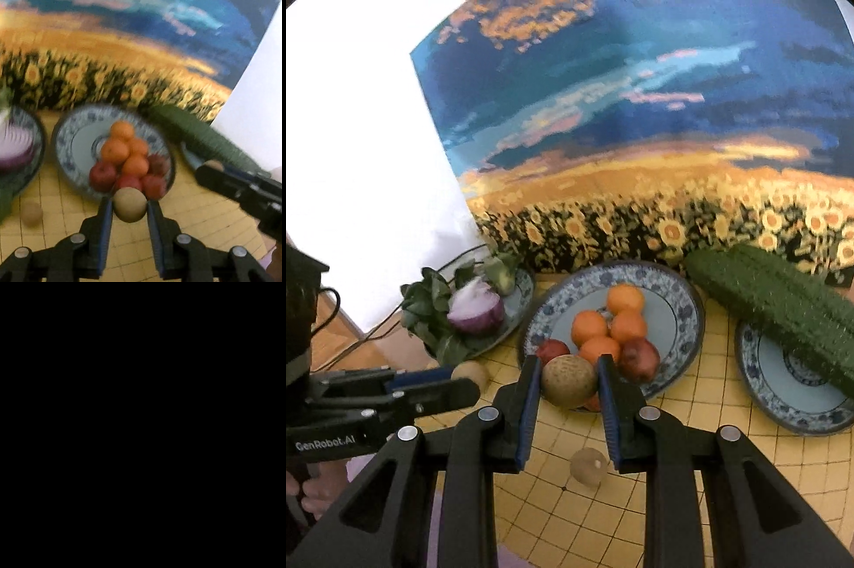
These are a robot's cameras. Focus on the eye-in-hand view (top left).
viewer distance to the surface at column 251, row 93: 0.38 metres.
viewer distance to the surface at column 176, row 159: 0.31 metres.
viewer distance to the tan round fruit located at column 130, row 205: 0.11 metres.
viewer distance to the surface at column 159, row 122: 0.30 metres.
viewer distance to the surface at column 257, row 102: 0.38 metres.
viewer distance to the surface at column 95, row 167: 0.19 metres.
